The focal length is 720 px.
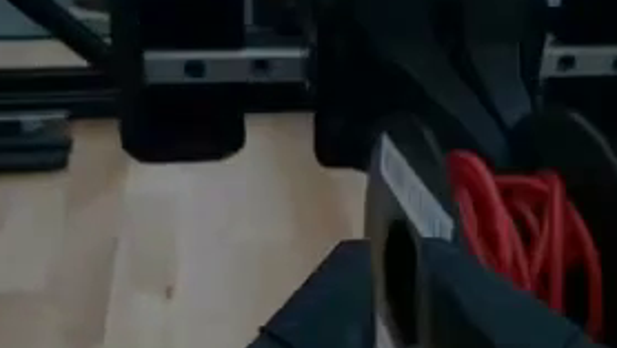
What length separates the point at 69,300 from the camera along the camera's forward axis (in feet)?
1.553

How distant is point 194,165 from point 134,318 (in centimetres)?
17.8

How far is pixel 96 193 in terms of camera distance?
572 mm

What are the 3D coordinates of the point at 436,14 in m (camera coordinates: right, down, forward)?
(0.037, -0.047, 0.208)

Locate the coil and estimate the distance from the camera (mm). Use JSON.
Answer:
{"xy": [549, 242], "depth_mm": 144}

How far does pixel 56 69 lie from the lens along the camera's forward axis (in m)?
0.705

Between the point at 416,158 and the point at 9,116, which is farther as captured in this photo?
the point at 9,116

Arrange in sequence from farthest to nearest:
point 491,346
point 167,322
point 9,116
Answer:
point 9,116 > point 167,322 > point 491,346

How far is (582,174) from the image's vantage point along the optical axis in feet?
0.497

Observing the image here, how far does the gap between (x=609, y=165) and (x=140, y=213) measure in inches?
17.66

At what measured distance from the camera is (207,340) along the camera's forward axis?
1.477 feet

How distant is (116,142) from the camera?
63.7 centimetres

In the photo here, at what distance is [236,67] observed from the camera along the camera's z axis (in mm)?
220

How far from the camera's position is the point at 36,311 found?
1.525 ft

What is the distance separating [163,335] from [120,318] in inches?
1.27

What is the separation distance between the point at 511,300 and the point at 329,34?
137 mm

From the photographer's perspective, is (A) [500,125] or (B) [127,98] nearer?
(A) [500,125]

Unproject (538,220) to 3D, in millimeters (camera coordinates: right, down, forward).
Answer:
(47, 10, 148)
